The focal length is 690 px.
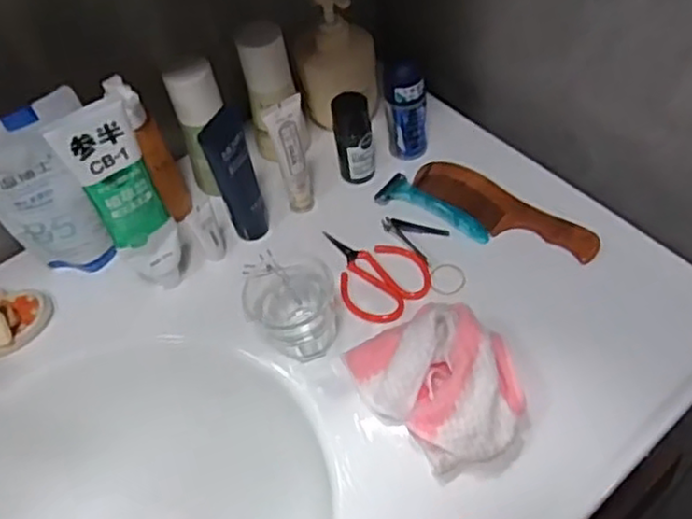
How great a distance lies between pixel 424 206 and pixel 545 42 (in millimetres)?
191

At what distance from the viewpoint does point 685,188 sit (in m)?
0.606

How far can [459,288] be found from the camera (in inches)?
23.59

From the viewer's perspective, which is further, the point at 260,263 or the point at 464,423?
the point at 260,263

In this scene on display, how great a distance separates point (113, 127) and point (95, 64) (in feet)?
0.839

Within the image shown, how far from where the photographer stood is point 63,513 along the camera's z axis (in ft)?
2.125

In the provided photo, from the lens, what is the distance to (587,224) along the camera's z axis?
2.009 ft

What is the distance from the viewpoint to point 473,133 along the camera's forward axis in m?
0.699

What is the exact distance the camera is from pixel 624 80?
0.595m

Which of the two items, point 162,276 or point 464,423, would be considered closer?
point 464,423

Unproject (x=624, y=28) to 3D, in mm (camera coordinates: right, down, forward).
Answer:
(231, -192, 564)

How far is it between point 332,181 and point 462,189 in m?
0.129

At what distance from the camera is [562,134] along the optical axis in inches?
26.92

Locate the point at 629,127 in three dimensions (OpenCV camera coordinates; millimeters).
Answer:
(258, -120, 616)

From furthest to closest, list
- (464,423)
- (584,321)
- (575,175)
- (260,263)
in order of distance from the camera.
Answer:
(575,175)
(260,263)
(584,321)
(464,423)

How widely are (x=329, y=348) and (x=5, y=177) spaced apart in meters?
0.289

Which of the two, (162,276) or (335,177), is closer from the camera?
(162,276)

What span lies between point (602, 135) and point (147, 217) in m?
0.422

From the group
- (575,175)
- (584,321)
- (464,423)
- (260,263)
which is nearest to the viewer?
(464,423)

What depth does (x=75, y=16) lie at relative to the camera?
698mm

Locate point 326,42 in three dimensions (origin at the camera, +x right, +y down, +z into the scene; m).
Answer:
(-0.018, -0.208, 0.664)

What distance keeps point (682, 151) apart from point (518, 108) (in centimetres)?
17.5

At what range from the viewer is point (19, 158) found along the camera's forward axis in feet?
1.792
